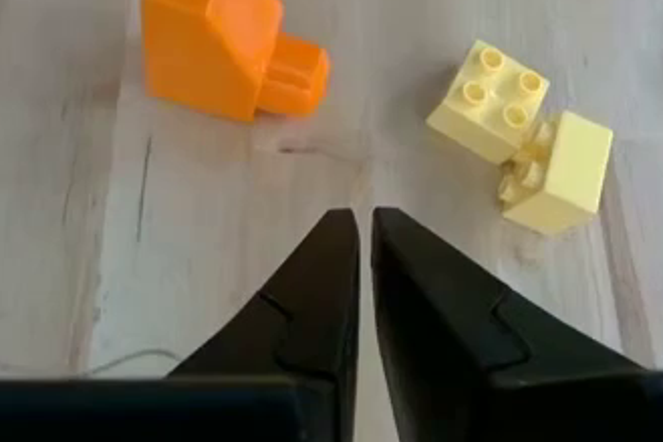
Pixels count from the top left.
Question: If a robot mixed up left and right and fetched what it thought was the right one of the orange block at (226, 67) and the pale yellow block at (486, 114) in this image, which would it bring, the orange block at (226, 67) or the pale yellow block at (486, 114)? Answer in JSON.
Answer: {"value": "the orange block"}

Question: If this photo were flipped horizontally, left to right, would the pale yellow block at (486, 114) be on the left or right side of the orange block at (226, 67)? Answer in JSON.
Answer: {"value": "left"}

